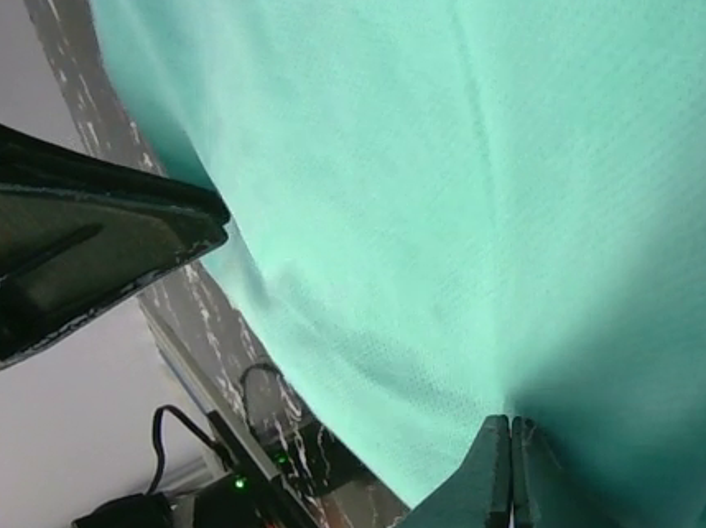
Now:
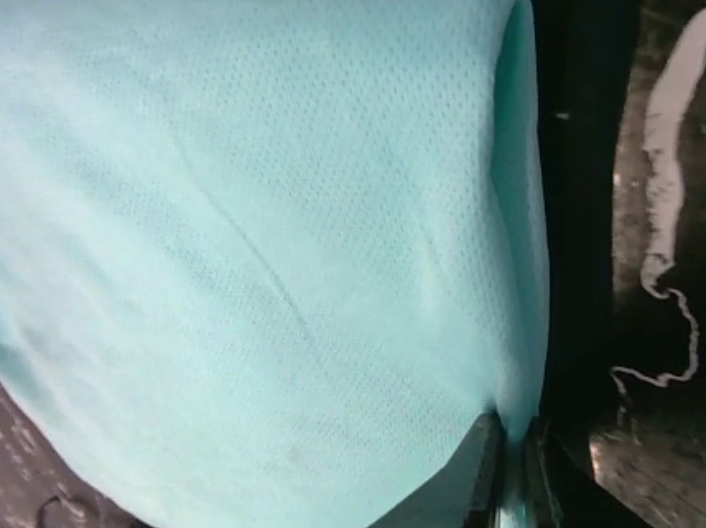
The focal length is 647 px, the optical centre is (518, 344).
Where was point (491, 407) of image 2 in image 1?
moved
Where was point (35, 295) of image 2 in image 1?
[376, 177]
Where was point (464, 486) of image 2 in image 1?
on the gripper
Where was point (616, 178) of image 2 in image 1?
out of view
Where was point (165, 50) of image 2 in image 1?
out of view
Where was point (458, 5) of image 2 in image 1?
out of view
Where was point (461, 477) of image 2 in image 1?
on the gripper
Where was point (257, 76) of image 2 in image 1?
out of view
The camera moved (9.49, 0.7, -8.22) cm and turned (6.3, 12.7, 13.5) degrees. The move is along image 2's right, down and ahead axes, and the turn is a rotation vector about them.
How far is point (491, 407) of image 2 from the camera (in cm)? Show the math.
Match in image 1: it moved, so can't triangulate
Estimated depth ≈ 13.9 cm
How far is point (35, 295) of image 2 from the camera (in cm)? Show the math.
Match in image 1: (376, 177)
Lens distortion: too large to triangulate
Estimated depth ≈ 21.1 cm
